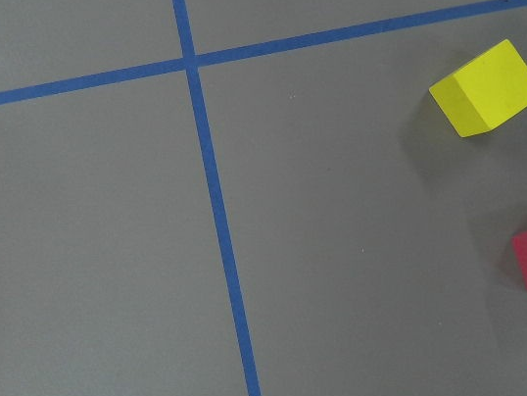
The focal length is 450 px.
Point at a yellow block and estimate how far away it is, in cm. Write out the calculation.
Position in the image: (494, 86)
Edge pixels: (468, 63), (506, 120)
Apparent span = sqrt((506 - 468)**2 + (120 - 63)**2) = 69 px
Physical span ~ 5.0 cm
Distance from the camera = focal length * physical span / apparent span = 450 * 5.0 / 69 = 32.6 cm
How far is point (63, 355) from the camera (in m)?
0.370
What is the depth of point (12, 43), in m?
0.371
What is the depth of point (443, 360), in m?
0.378
